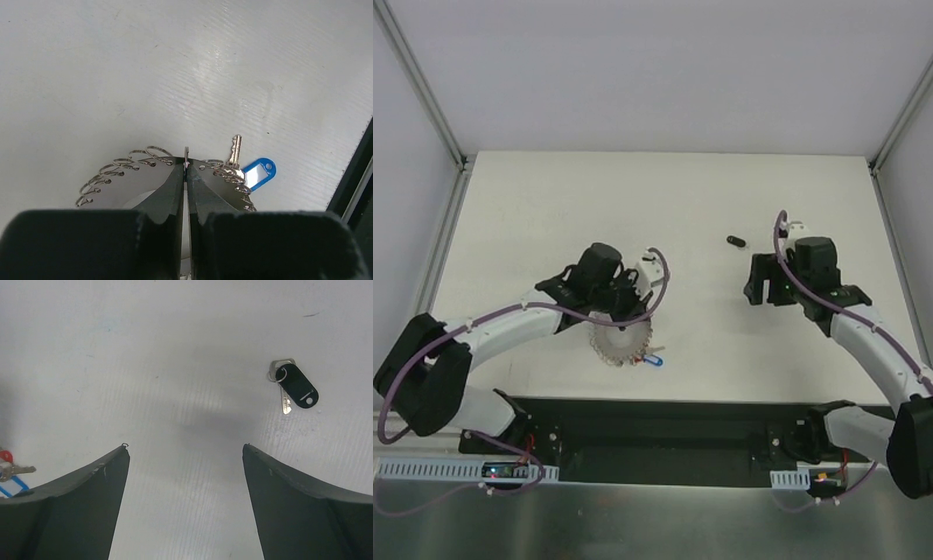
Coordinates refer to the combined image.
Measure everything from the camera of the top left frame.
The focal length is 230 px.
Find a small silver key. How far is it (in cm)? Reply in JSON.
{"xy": [234, 150], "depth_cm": 21.8}
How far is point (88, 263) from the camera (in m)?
0.029
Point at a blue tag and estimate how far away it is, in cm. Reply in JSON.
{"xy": [259, 172], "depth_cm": 22.1}
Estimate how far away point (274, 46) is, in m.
0.217
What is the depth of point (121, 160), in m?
0.205
